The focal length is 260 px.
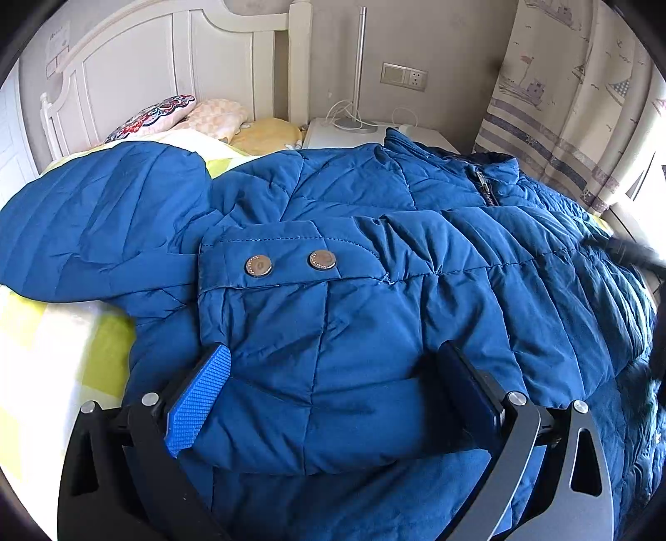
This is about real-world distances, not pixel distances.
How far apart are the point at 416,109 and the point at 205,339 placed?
41.81 inches

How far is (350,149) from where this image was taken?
0.24 metres

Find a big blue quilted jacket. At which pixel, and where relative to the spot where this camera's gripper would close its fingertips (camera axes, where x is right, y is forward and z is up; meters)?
[375, 187], offset (0.032, 0.059, 0.103)

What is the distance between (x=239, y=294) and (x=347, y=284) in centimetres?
4.6

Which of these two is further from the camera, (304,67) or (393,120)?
(393,120)

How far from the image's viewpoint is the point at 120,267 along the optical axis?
3.78 inches

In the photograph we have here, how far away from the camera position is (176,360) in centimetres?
8.9

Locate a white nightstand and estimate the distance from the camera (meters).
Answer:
[353,137], 0.705 meters

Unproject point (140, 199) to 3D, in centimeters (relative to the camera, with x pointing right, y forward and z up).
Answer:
(-12.7, 12.7, 5.0)

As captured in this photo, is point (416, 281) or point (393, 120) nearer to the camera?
point (416, 281)

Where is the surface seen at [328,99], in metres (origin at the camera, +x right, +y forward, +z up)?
(-0.023, 0.790, 0.653)

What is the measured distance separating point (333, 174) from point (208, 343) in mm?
159

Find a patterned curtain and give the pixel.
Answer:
(562,117)

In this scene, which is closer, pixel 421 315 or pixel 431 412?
pixel 431 412

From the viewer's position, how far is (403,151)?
236 mm

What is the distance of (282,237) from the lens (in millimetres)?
122

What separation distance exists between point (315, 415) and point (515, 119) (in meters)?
0.92

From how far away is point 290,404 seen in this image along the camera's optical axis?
8.5cm

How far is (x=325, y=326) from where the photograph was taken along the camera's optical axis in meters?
0.10

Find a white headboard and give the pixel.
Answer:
(175, 63)

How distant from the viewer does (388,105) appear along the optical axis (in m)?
0.81
